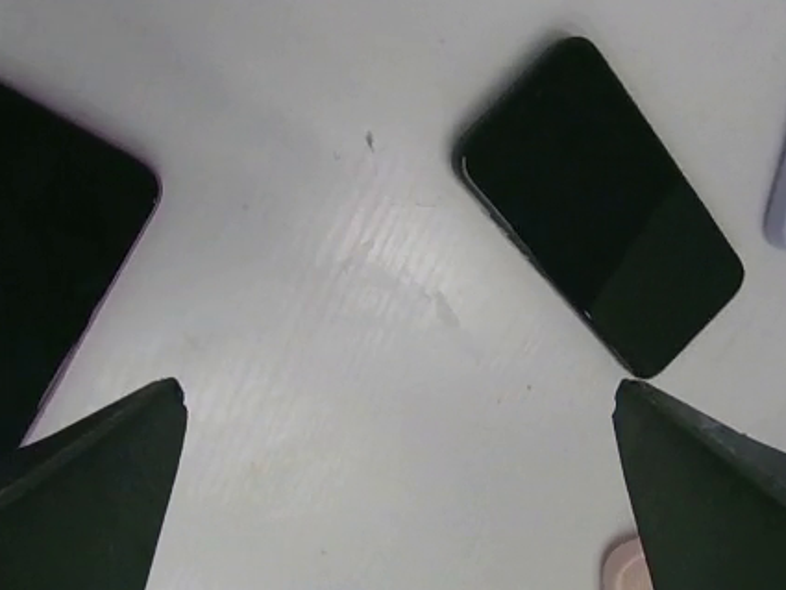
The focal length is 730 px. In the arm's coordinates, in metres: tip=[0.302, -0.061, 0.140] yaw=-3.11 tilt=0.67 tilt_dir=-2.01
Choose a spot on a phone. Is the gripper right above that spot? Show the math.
Phone: pixel (8, 217)
Going straight down, the gripper lands at: (285, 261)
Error right in the picture: about -0.086 m
Error up in the picture: about 0.023 m
Picture right, in the arm's axes = (cos(yaw), sin(yaw)) = (cos(-3.11), sin(-3.11)) = (-1.000, -0.032)
Picture up, in the arm's axes = (-sin(yaw), cos(yaw)) = (0.032, -1.000)
Move = error right * picture right + error up * picture up = -0.086 * (-1.000, -0.032) + 0.023 * (0.032, -1.000) = (0.087, -0.020) m
New position = tip + move = (0.302, -0.061) + (0.087, -0.020) = (0.389, -0.081) m
Distance to move = sqrt(0.087^2 + (-0.020)^2) = 0.089 m
Lined up (within 0.02 m)? 0.089 >= 0.02, so no
